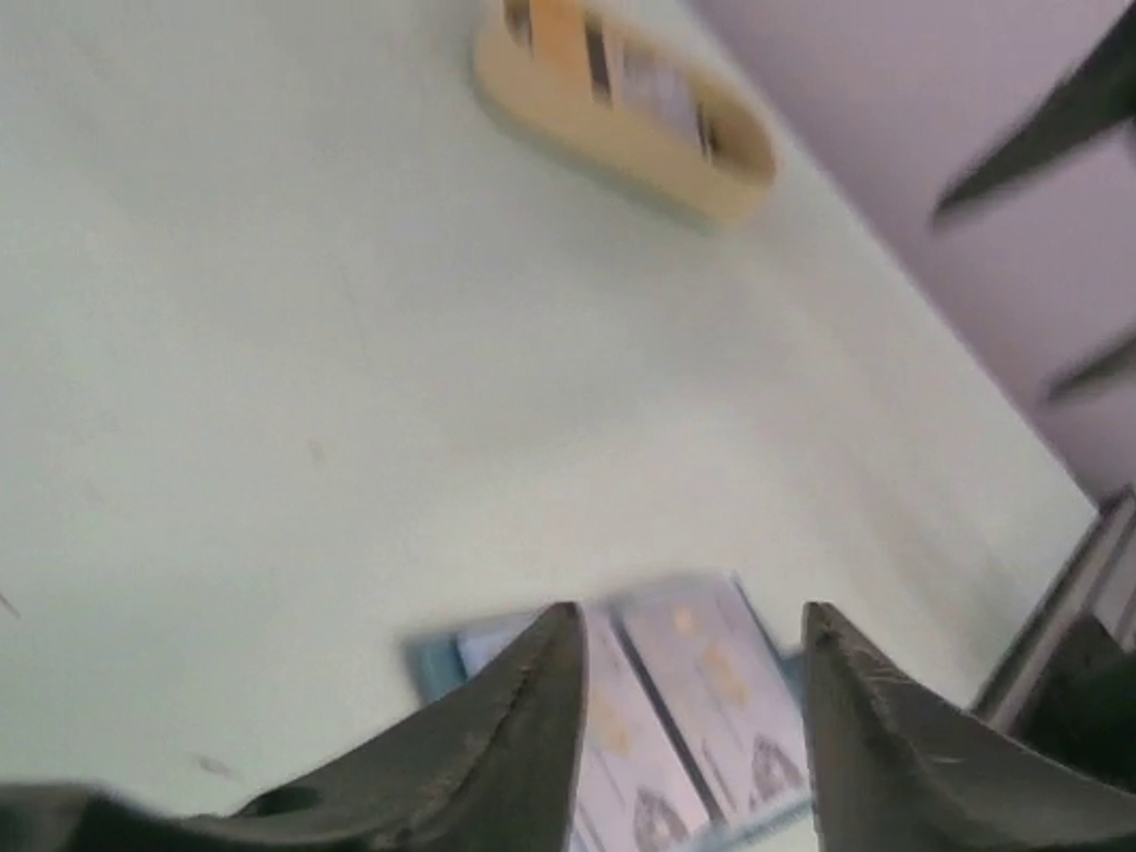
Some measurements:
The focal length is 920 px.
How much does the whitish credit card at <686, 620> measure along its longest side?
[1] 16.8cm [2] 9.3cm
2
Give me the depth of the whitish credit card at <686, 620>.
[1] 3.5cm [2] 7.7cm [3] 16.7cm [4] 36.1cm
4
